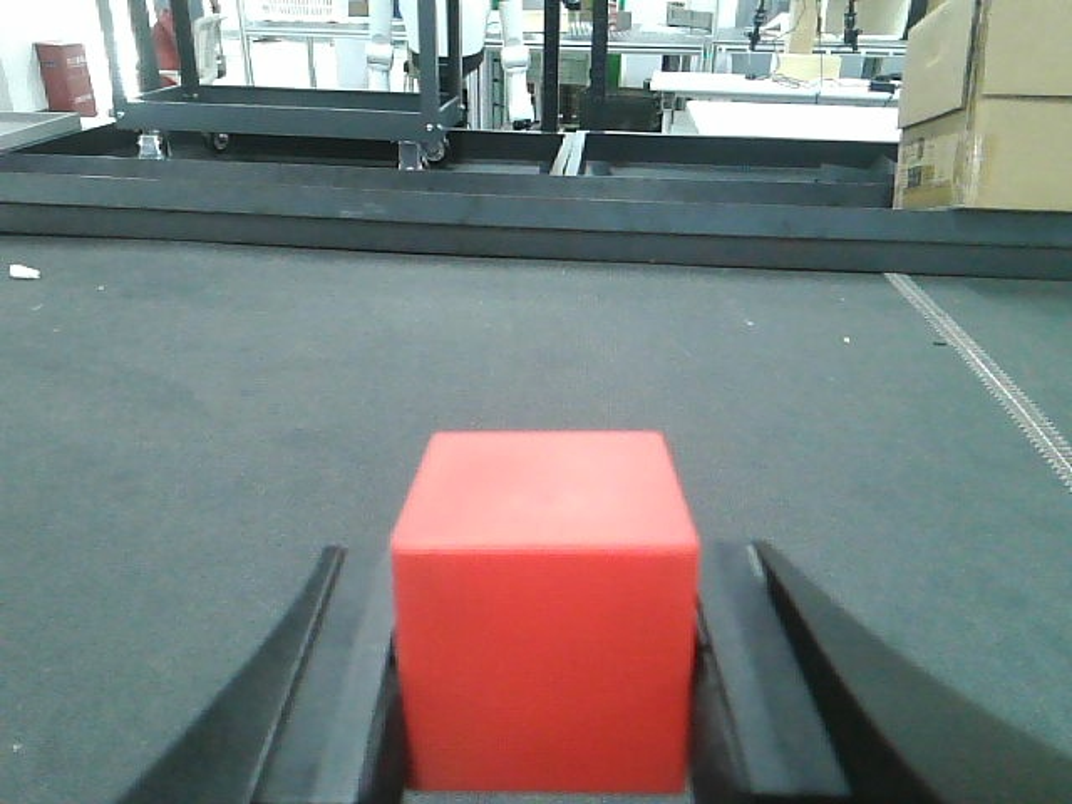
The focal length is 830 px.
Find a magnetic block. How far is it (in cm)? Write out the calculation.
Pixel: (545, 630)
Edge pixels: (394, 612), (697, 612)
Apparent size = 697 − 394 = 303 px
True size ≈ 3.3 cm
Depth = focal length × true size ÷ apparent size = 830 × 3.3 ÷ 303 = 9.0 cm
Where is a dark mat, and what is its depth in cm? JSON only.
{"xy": [252, 386], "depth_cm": 70.9}
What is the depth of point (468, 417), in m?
0.67
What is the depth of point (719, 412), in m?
0.68
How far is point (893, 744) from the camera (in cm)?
7.3
